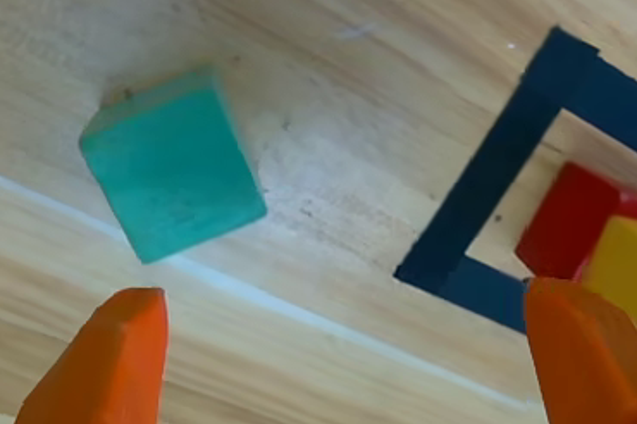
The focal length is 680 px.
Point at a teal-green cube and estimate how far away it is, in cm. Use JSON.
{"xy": [162, 152], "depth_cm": 18.5}
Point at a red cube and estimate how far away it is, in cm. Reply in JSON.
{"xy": [560, 238], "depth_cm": 23.5}
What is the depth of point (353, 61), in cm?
22.1
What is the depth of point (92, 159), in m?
0.184
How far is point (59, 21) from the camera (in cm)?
20.4
